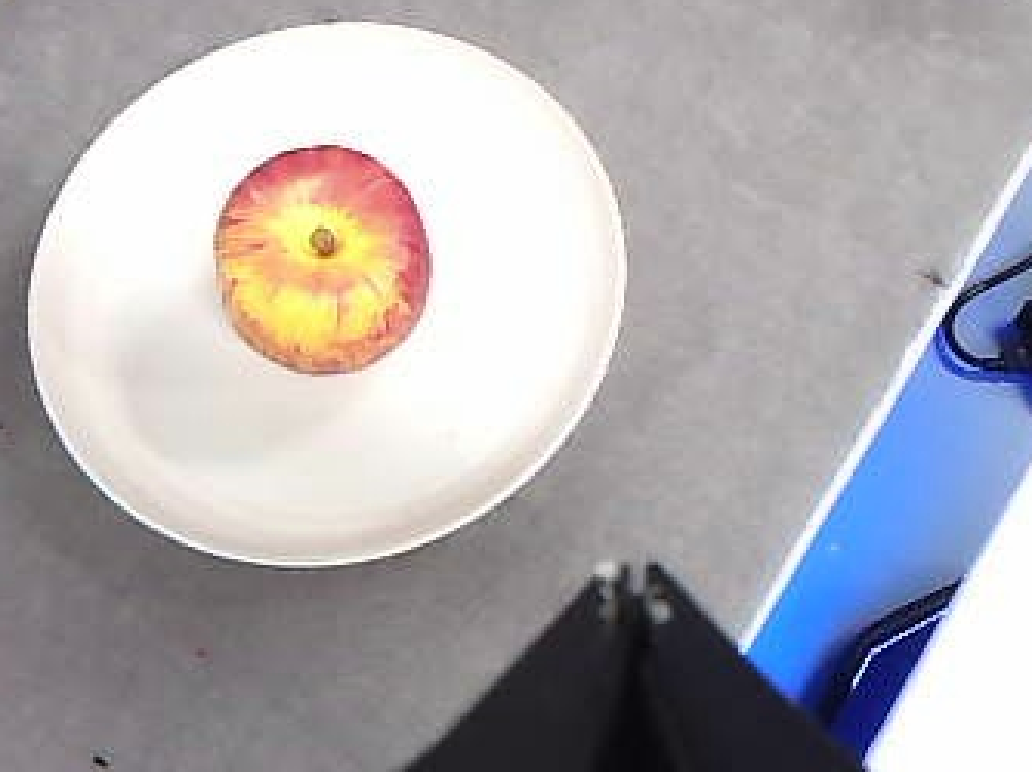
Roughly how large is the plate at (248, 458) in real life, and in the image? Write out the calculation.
Physical size ≈ 20.3 cm
Edges: (29, 296), (622, 296)
Size in the image = 622 - 29 = 593 px
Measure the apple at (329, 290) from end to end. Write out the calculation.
Physical size ≈ 7.7 cm
Edges: (301, 149), (346, 373)
Size in the image = √((346 - 301)² + (373 - 149)²) = 228 px
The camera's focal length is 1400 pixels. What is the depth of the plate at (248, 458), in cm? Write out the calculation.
Depth = focal length × physical size / size in the image = 1400 × 20.3 / 593 = 47.9 cm
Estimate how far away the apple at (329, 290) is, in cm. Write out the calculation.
Depth = focal length × physical size / size in the image = 1400 × 7.7 / 228 = 47.3 cm
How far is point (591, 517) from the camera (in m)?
0.477
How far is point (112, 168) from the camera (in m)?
0.504
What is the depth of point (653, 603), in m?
0.119
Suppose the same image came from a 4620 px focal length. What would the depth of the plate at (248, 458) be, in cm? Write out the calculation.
Depth = focal length × physical size / size in the image = 4620 × 20.3 / 593 = 158.2 cm
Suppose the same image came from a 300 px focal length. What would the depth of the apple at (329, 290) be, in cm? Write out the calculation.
Depth = focal length × physical size / size in the image = 300 × 7.7 / 228 = 10.1 cm
